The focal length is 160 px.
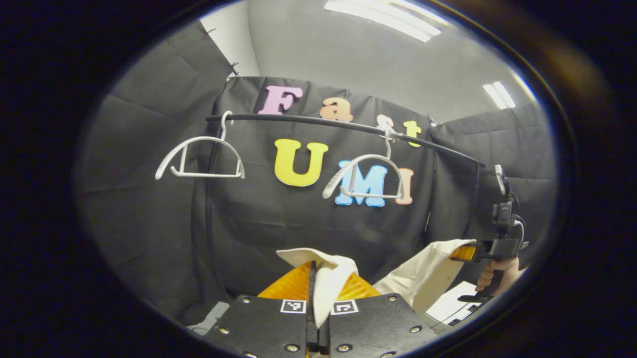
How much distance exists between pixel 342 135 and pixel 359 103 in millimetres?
403

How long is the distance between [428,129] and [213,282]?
258.8 cm

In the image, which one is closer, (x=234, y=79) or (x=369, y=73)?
(x=234, y=79)

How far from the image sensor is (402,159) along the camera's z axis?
1188 millimetres

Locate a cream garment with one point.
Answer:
[423,270]

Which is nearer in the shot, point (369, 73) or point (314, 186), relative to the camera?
point (314, 186)

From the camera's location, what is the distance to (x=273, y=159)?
1.009m

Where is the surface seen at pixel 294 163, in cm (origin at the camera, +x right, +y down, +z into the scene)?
(-16.3, -14.0, 104.5)

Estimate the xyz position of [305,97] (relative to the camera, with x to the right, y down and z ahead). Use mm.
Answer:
(-101, -749, 1078)

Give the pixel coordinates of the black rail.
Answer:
(338, 123)

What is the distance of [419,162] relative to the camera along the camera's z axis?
4.043 feet

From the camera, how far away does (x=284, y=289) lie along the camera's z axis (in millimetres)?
91

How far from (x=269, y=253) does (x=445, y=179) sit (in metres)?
1.555

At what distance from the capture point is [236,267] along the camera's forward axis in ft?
2.875

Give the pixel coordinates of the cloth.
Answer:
(328, 278)

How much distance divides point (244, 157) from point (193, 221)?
2.017 feet

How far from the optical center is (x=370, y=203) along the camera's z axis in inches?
42.92

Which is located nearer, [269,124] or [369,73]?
[269,124]

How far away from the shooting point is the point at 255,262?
0.914m

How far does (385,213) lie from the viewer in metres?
1.127
